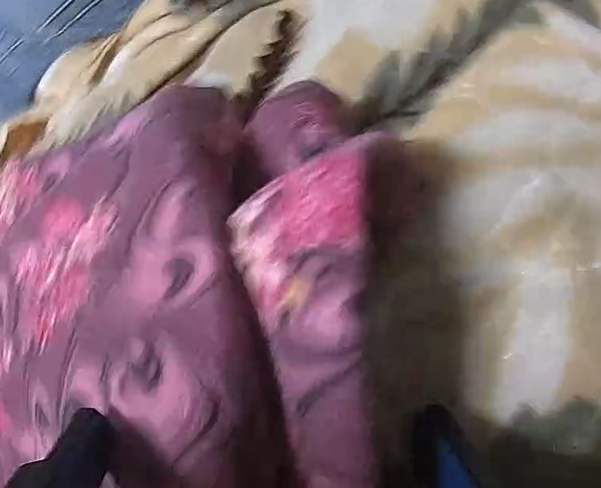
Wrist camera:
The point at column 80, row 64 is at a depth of 0.334 m.
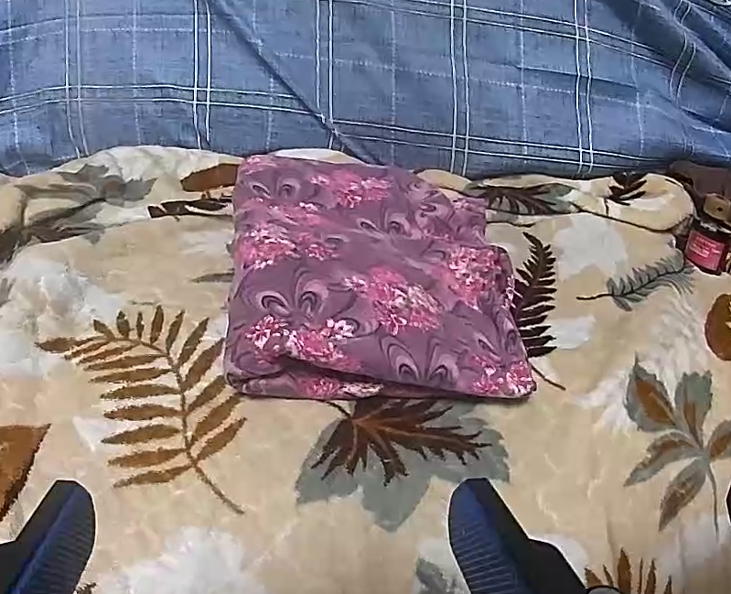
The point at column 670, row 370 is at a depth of 0.417 m.
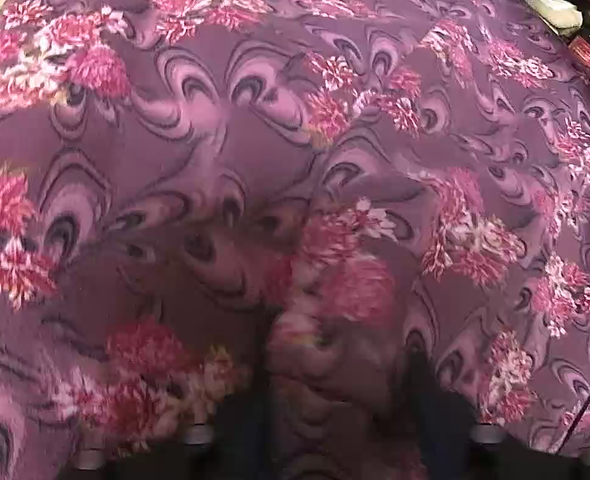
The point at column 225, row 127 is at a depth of 0.133 m.
